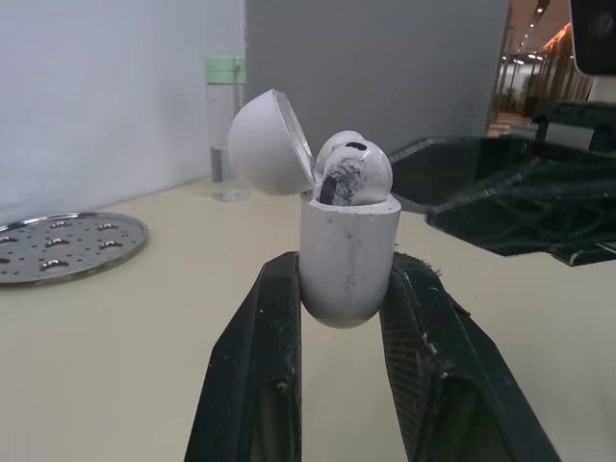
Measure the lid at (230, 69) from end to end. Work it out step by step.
Real size ≈ 7.1 cm
Opposite edges: (206, 69), (245, 69)
Size in pixels = 245 − 206 = 39 px
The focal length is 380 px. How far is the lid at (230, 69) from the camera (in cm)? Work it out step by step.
Distance from the camera = focal length × real size ÷ size in pixels = 380 × 7.1 ÷ 39 = 69.2 cm
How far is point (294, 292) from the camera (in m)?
0.077
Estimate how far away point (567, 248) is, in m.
0.103
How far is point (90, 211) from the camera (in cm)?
62.7
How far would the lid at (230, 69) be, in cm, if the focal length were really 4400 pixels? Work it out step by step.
Distance from the camera = focal length × real size ÷ size in pixels = 4400 × 7.1 ÷ 39 = 801.0 cm
